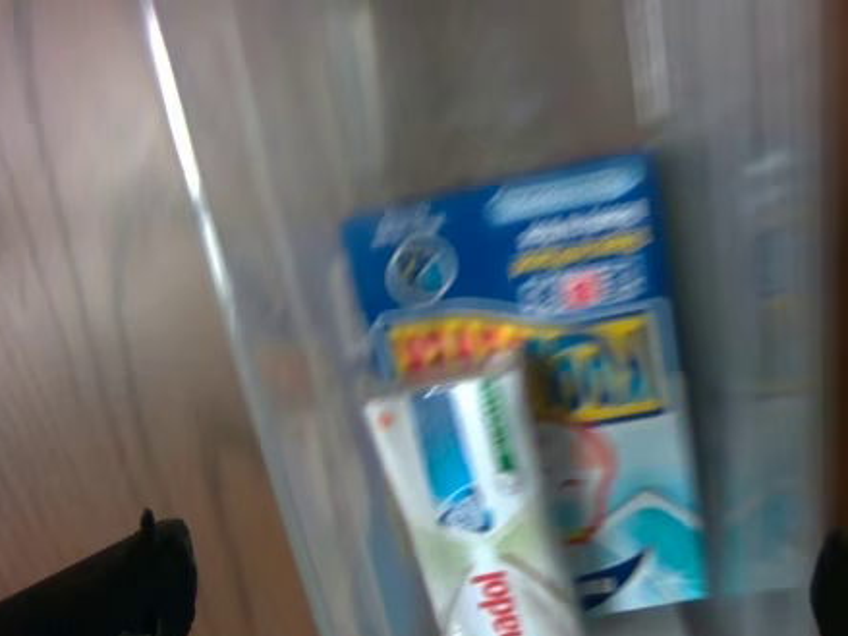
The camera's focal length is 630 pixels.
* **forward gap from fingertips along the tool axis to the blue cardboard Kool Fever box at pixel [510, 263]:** 4.5 in.
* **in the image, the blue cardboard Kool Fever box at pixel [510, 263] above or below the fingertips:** Above.
